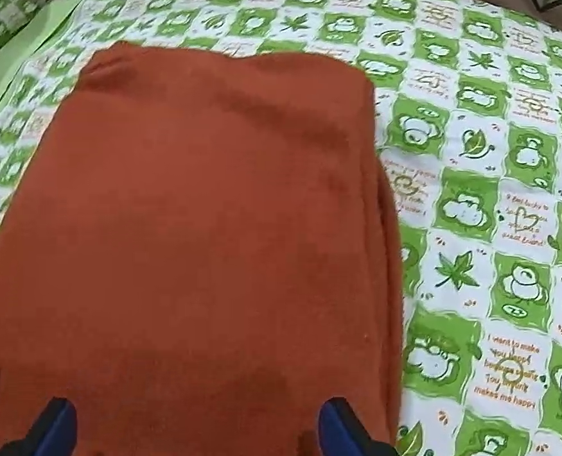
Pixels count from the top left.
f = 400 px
Q1. Find out if the garment at (193, 287) is farther than 8 cm from the camera
Return a boolean.
A1. True

Q2. The spot at (442, 451) from the spot at (498, 63), distance in cm?
A2. Roughly 25.5 cm

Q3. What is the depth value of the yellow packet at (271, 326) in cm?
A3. I don't see the yellow packet anywhere in the frame.

Q4. Could you check if the spot at (192, 307) is closer to the camera than 10 cm? Return a boolean.
A4. False

